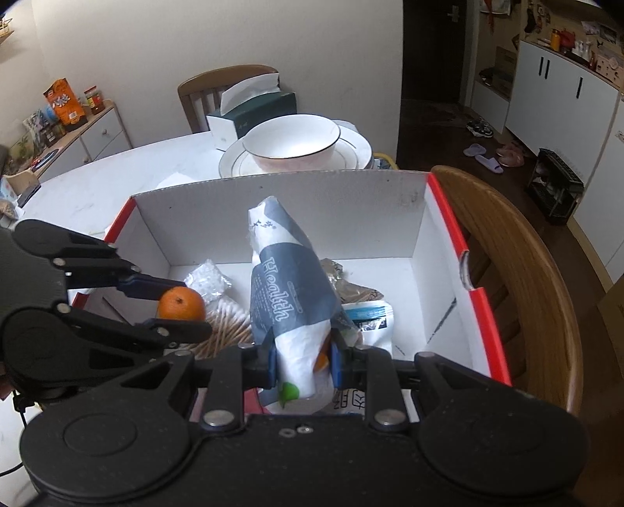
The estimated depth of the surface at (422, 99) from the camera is 236.5 cm.
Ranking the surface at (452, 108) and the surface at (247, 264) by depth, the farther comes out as the surface at (452, 108).
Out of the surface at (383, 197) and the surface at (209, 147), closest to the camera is the surface at (383, 197).
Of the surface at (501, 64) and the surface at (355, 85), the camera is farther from the surface at (501, 64).
